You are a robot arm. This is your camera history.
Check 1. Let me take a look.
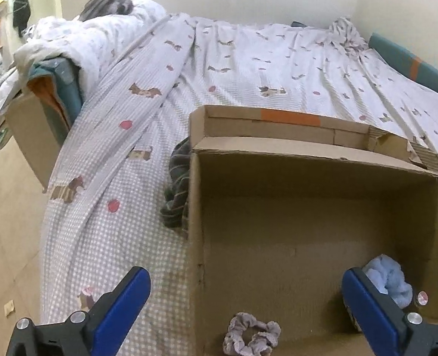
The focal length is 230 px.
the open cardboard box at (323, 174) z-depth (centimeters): 20
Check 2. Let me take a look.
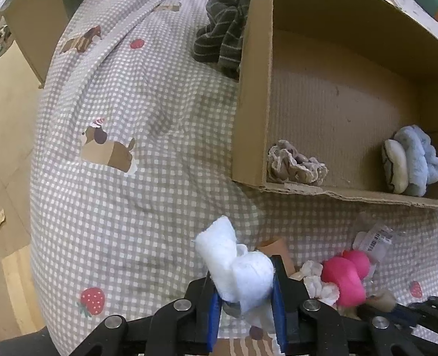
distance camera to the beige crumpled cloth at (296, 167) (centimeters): 16
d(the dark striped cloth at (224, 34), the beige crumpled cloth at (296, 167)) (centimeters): 18
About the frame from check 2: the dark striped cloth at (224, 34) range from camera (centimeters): 23
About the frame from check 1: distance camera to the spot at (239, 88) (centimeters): 59
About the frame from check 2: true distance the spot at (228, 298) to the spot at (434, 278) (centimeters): 29
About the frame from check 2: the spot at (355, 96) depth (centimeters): 22
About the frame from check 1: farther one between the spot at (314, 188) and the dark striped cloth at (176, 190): dark striped cloth at (176, 190)
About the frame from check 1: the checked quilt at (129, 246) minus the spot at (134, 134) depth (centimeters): -15
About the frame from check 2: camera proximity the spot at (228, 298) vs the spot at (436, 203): spot at (228, 298)
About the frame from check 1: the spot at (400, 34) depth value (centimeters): 89
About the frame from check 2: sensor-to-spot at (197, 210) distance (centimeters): 18
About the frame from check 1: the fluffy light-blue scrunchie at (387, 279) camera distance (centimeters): 20
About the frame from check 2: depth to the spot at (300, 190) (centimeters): 12
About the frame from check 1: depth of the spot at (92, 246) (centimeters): 27
